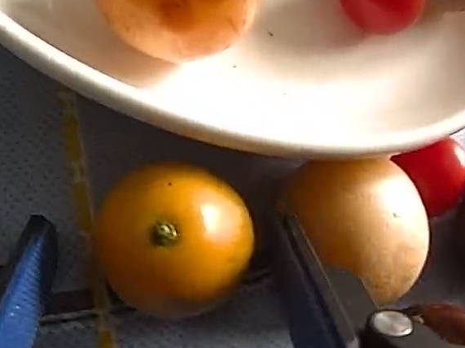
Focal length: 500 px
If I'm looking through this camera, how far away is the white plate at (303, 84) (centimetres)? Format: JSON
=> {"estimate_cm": 15}
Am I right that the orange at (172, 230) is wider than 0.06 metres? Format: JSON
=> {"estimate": false}
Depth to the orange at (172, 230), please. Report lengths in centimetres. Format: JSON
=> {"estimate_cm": 10}
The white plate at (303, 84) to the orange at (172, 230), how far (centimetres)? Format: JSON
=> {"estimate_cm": 7}
